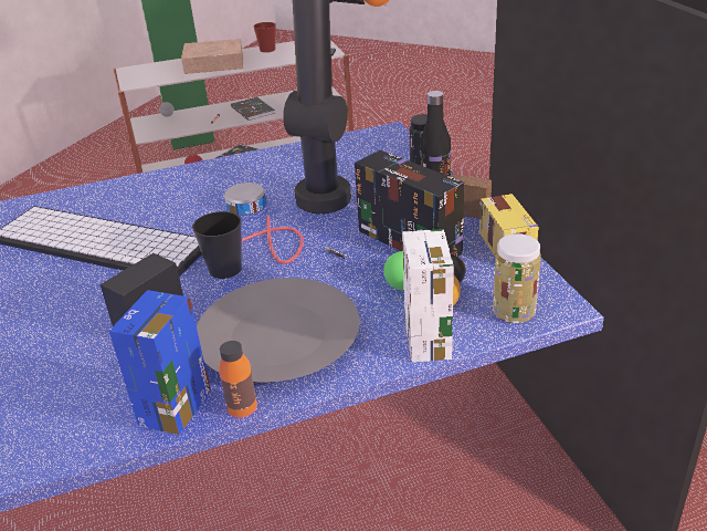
Which has the larger depth value, the can seen at (245, 198) or the box seen at (428, 294)?
=> The can
Find which of the spot at (590, 471) and the spot at (328, 75) lies farther from the camera.
=> The spot at (590, 471)
Distance of the cup seen at (221, 247) from the lens, in cm? Roughly is fine. Write numbers in words.
=> One hundred thirty-three centimetres
